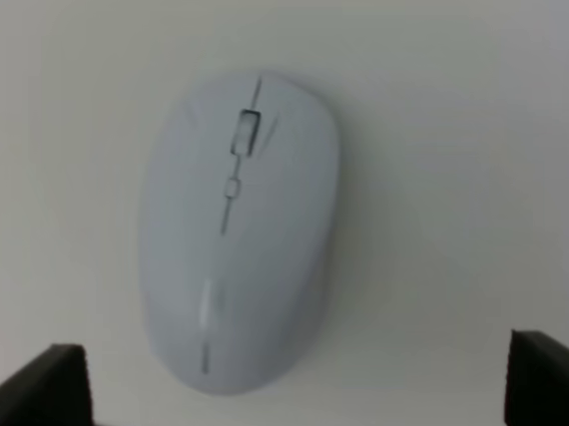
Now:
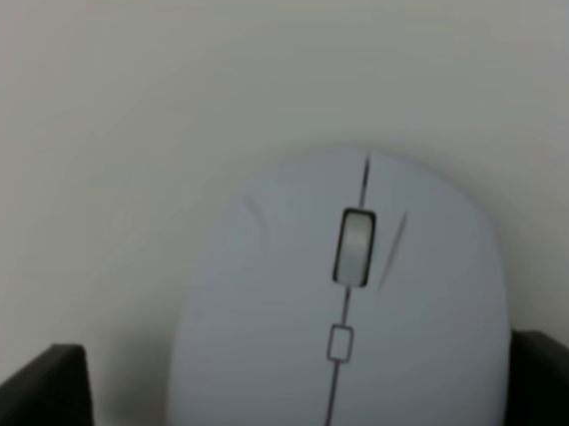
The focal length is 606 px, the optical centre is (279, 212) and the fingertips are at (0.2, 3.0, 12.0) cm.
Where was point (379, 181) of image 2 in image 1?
[266, 93]
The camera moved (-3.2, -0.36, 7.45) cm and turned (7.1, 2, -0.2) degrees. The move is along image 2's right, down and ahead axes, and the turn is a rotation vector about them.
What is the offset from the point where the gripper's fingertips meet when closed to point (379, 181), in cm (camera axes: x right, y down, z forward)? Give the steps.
Same point in image 1: (266, 93)
Lens distortion: small
With the camera's turn undone = (266, 93) rotated by (-7.1, -2, 0.2) degrees = (245, 169)
Shift in x = 245 - 379 = -134 px
Pixels from centre = 245 - 279 = -34 px
Depth = (focal length · move right - pixels from centre · move ahead) / shift = (606 · (-3.2) - (-34) · 7.45) / (-134) = (-1939.2 - (-253.3)) / (-134) = -1685.9 / (-134) = 12.6 cm
Right of the camera = (x - centre x) · depth / focal length = (379 - 279) · 12.6 / 606 = 2.1 cm
Down from the camera = (y - centre y) · depth / focal length = (181 - 212) · 12.6 / 606 = -0.6 cm
From the fingertips = (right, down, depth) - fingertips = (2.1, -0.6, 12.6) - (0.2, 3.0, 12.0) = (1.9, -3.6, 0.6) cm
Between the fingers? no
